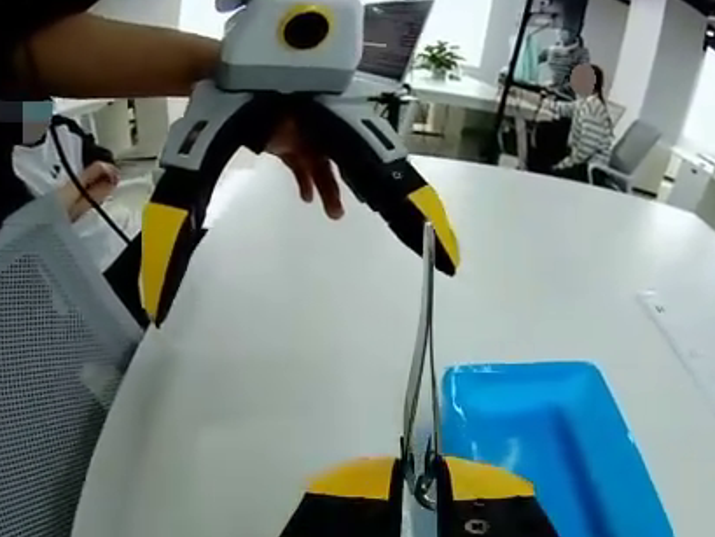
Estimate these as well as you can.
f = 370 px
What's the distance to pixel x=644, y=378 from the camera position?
About 10.8 inches.
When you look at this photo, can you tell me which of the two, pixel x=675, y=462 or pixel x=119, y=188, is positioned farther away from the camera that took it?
Pixel x=119, y=188 is further.
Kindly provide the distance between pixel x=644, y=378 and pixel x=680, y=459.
Estimated: 3.9 inches.
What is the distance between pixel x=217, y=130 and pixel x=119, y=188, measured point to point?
Somewhere around 40.0 inches.
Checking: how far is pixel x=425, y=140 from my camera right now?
Depth: 125.2 inches.
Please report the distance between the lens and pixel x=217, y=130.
The camera is 6.5 inches from pixel x=217, y=130.
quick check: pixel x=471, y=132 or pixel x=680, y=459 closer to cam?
The nearer one is pixel x=680, y=459.
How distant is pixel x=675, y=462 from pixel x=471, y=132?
Roughly 109.9 inches.
